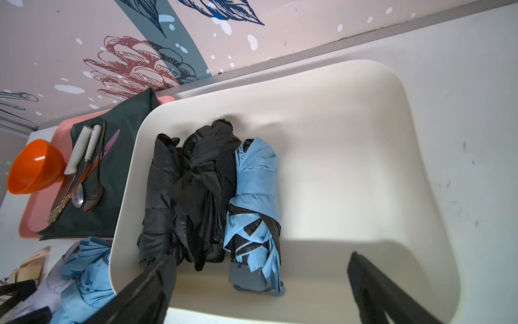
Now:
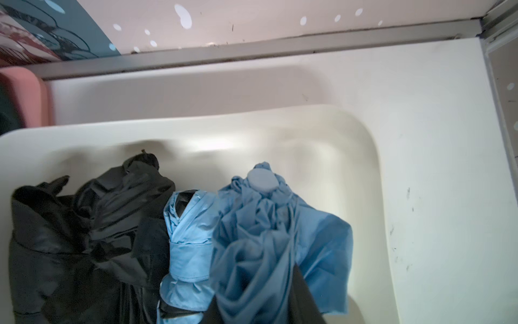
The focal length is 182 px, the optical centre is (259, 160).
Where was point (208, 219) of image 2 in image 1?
[265, 153]
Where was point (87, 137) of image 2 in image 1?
[193, 111]
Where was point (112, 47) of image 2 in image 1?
[207, 71]
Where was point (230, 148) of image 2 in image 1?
[282, 119]
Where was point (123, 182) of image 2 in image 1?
[212, 131]
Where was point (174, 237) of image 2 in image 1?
[241, 167]
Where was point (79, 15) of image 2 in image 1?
[194, 53]
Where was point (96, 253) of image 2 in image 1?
[194, 171]
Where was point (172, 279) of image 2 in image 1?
[238, 195]
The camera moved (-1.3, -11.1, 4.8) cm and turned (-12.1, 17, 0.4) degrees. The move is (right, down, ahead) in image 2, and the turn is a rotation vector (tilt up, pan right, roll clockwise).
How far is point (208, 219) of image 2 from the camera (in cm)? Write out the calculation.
Same point in image 1: (265, 153)
Lens distortion: small
Without the rotation = (265, 153) rotated by (12.1, -17, -0.4) degrees = (209, 112)
Parallax in y = 112 - 219 = -107 px
Pixels from centre = 112 - 160 = -48 px
Depth = (focal length * move down - pixels from centre * move ahead) / parallax = (182 * (-11.1) - (-48) * 4.8) / (-107) = (-2020.2 - (-230.4)) / (-107) = -1789.8 / (-107) = 16.7 cm
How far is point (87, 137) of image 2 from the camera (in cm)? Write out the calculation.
Same point in image 1: (193, 111)
Lens distortion: small
Without the rotation = (193, 111) rotated by (12.1, -17, -0.4) degrees = (110, 53)
Parallax in y = 53 - 137 = -84 px
Pixels from centre = 53 - 160 = -107 px
Depth = (focal length * move down - pixels from centre * move ahead) / parallax = (182 * (-11.1) - (-107) * 4.8) / (-84) = (-2020.2 - (-513.6)) / (-84) = -1506.6 / (-84) = 17.9 cm
